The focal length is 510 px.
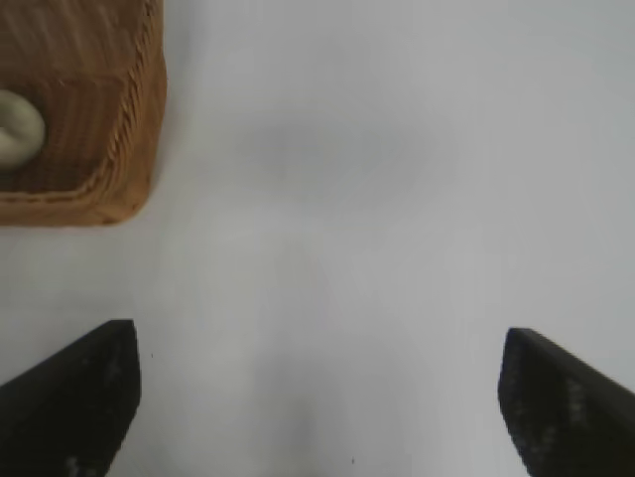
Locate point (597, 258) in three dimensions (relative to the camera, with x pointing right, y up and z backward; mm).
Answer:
(191, -22, -354)

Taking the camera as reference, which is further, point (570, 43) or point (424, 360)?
point (570, 43)

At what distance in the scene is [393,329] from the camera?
1.100 feet

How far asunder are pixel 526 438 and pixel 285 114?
342 mm

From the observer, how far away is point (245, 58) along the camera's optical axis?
1.453 ft

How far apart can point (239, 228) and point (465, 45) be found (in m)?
0.256

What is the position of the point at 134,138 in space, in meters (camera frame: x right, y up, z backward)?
(-0.121, 0.058, -0.333)

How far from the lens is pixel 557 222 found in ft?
1.206

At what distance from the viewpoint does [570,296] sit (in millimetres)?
342

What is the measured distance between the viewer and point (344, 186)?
384mm

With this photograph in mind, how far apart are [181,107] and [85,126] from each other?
75 millimetres

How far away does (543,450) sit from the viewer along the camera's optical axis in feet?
0.338

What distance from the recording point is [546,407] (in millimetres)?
102

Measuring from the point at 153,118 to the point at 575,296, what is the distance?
1.054 feet

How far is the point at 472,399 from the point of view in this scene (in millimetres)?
314

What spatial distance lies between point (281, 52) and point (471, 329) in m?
0.280

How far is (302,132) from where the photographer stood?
40.7cm

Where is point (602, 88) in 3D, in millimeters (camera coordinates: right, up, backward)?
(232, 114, -423)

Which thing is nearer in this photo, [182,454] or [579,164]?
[182,454]

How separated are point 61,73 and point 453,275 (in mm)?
356

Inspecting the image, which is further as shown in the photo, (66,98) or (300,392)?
(66,98)
